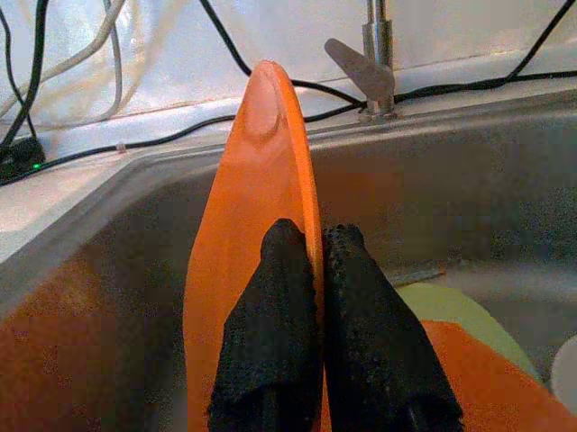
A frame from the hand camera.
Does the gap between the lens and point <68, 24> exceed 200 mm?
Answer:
yes
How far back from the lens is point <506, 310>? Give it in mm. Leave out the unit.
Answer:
313
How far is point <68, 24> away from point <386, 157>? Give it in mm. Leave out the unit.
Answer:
357
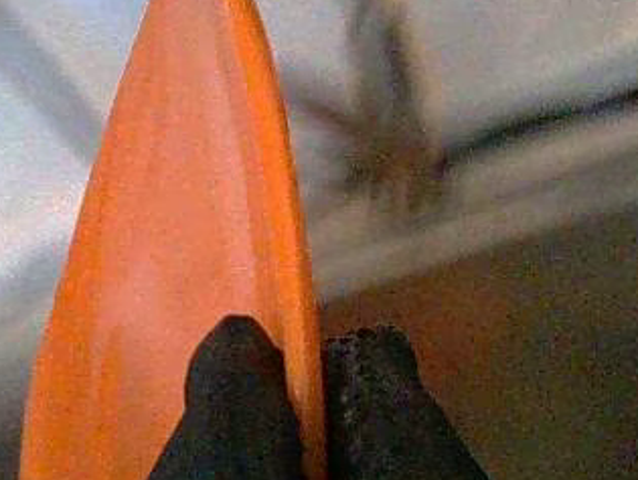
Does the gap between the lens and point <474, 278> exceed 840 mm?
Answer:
no
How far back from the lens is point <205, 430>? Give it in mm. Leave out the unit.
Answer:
72
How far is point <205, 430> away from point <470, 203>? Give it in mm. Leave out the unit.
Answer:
306
